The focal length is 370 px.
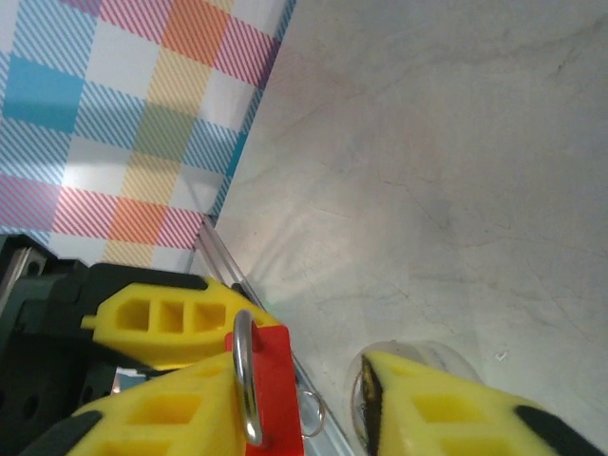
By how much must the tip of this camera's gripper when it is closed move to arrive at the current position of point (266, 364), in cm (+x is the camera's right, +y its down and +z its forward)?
(-1.2, 0.7, 2.2)

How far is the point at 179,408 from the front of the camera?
0.072 m

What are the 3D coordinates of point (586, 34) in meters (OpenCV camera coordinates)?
(0.191, -0.130, 0.247)

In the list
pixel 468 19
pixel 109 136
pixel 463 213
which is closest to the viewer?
pixel 463 213

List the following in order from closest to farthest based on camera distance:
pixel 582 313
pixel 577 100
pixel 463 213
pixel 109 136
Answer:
1. pixel 582 313
2. pixel 577 100
3. pixel 463 213
4. pixel 109 136

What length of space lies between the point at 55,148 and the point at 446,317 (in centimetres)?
60.5

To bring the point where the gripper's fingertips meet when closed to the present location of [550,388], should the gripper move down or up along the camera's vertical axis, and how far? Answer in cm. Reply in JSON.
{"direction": "down", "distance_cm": 6.4}

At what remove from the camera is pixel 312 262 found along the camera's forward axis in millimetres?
445

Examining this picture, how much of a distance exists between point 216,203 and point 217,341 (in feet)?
2.111

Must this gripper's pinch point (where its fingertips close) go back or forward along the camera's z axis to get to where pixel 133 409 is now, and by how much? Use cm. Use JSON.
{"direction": "back", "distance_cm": 2.8}

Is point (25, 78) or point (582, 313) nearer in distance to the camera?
point (582, 313)

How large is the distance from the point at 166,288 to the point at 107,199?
0.601 meters

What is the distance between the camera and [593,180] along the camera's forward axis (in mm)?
230

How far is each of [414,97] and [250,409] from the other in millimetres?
342

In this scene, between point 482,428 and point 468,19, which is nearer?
point 482,428

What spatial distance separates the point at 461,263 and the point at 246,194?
39.5 cm

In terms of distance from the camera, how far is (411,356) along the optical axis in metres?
0.261

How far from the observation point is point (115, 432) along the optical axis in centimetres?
5.8

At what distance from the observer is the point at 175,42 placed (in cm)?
58.5

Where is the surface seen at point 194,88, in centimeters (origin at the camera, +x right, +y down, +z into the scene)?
(-17.8, -23.8, 62.9)

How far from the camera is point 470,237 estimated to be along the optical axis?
0.951ft

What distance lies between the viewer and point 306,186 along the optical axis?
479 millimetres

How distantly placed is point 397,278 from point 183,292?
0.249 metres

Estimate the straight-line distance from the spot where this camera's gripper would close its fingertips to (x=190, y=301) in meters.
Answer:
0.053

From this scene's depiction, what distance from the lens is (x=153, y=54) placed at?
1.900 ft

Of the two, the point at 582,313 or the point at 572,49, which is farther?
the point at 572,49

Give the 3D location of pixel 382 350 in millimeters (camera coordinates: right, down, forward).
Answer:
(62, 90, 278)
